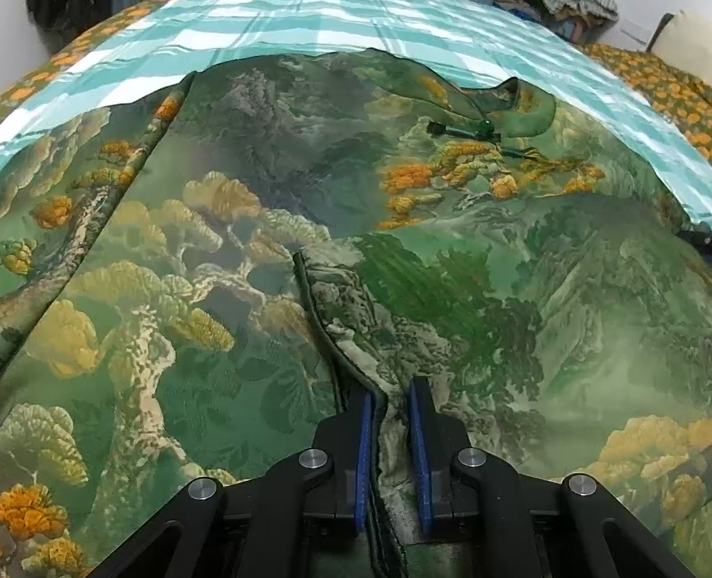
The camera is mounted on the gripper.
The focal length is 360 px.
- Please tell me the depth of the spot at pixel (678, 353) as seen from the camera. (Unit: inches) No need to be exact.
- about 4in
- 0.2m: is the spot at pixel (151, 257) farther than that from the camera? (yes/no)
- no
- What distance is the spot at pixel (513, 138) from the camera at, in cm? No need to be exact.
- about 22cm
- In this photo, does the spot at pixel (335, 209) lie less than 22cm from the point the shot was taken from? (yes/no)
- yes
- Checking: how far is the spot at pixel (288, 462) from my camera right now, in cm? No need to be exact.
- about 7cm
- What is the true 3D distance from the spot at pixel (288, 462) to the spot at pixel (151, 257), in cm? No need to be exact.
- about 9cm
